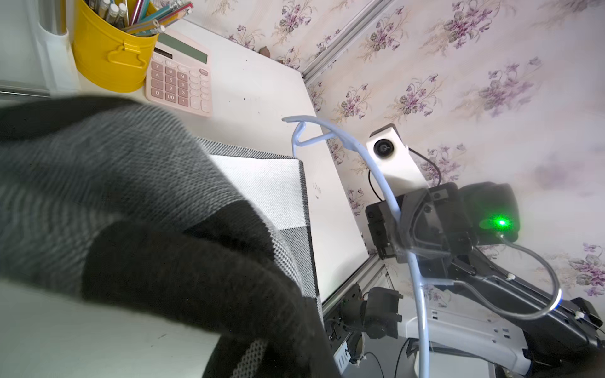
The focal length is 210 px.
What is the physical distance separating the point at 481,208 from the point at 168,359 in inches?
17.33

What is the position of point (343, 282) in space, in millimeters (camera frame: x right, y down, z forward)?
(126, 256, 602)

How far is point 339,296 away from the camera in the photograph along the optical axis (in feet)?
1.837

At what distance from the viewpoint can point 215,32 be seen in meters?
0.596

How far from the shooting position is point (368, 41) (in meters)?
0.754

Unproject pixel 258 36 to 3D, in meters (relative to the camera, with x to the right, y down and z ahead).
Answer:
(-0.126, -0.442, 0.665)

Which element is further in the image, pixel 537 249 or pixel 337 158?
pixel 337 158

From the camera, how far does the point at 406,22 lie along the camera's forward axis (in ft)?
2.225

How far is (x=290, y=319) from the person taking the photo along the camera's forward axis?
69 millimetres

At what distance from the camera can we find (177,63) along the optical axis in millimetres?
418

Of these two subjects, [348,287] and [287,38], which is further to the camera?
[287,38]

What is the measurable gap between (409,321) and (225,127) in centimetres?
54.4

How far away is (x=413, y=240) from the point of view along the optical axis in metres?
0.181

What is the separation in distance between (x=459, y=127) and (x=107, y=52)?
0.816m

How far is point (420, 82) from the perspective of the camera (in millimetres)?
680

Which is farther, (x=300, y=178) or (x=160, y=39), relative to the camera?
(x=160, y=39)

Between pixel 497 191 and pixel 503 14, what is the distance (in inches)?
23.40
